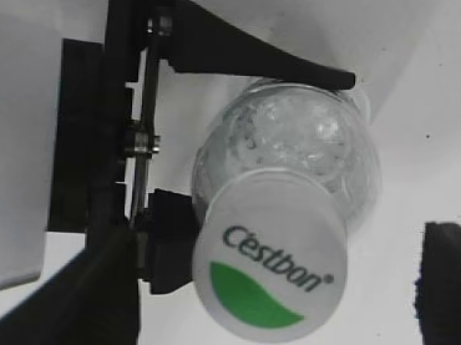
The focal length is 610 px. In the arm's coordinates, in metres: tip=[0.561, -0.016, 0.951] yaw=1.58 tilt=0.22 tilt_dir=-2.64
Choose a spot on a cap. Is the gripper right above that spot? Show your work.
Cap: pixel (269, 270)
Spot straight below the gripper: (281, 271)
Gap right in the picture ≈ -0.002 m
Gap up in the picture ≈ 0.001 m
Picture right, in the arm's axes = (cos(yaw), sin(yaw)) = (cos(1.58), sin(1.58)) = (-0.009, 1.000)
Picture up, in the arm's axes = (-sin(yaw), cos(yaw)) = (-1.000, -0.009)
Move = gap right · picture right + gap up · picture up = -0.002 · (-0.009, 1.000) + 0.001 · (-1.000, -0.009) = (-0.001, -0.002) m
Target = tip + move = (0.561, -0.016) + (-0.001, -0.002) = (0.560, -0.018) m
Distance to move = √((-0.001)² + (-0.002)²) = 0.002 m
Lined up (within 0.02 m)? 0.002 < 0.02, so yes
